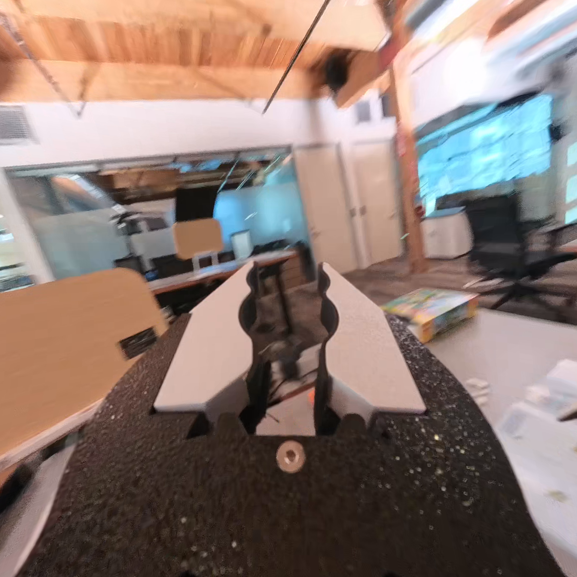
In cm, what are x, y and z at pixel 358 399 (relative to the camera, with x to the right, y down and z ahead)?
(1.9, 3.0, 6.5)

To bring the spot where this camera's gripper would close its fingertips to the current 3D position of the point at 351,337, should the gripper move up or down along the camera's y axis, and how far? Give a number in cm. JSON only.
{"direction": "down", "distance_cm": 3.2}

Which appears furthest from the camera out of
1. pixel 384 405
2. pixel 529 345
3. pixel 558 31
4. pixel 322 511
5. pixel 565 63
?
pixel 565 63

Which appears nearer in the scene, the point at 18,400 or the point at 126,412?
the point at 126,412

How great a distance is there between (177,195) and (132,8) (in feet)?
6.739

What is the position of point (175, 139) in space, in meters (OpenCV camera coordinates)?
(-1.571, -2.068, 3.361)

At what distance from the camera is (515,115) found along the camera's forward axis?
4439 mm

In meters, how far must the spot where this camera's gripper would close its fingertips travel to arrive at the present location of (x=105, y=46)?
4.207

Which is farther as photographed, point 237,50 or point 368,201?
point 368,201

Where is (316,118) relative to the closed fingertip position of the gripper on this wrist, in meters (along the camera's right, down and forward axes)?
(0.477, -2.905, 3.999)

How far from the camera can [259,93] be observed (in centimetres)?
364.8

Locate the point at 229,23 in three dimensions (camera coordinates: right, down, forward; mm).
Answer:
(-564, -2544, 2322)

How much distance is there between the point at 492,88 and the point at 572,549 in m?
5.892

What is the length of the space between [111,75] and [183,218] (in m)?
3.014

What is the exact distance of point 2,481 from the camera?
1.403 feet

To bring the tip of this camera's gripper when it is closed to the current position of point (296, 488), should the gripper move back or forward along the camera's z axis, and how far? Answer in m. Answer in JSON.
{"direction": "back", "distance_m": 0.107}

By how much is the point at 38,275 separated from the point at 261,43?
13.278 feet

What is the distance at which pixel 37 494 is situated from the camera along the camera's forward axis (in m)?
0.449

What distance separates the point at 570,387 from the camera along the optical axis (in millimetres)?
431

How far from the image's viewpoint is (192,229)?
60.89 inches

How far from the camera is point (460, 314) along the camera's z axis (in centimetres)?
71.6

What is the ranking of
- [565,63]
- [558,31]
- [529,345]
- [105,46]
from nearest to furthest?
[529,345] → [105,46] → [558,31] → [565,63]

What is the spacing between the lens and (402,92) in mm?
3190

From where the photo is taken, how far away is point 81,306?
1.395 ft

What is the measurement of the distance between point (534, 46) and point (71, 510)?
252.94 inches

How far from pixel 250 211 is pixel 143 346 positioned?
3.811m

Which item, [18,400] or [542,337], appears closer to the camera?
[18,400]
